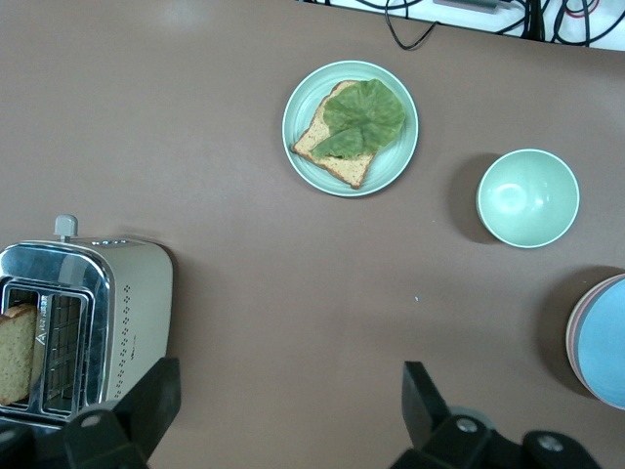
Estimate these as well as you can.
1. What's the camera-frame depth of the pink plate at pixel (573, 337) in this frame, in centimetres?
~52.9 cm.
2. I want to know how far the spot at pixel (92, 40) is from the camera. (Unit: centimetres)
~59.5 cm.
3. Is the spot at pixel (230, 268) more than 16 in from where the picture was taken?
Yes.
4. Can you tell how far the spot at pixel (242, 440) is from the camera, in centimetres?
~59.8 cm.
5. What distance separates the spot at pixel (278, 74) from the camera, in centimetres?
~57.9 cm.
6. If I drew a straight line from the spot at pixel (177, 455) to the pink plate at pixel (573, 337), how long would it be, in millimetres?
~628 mm.
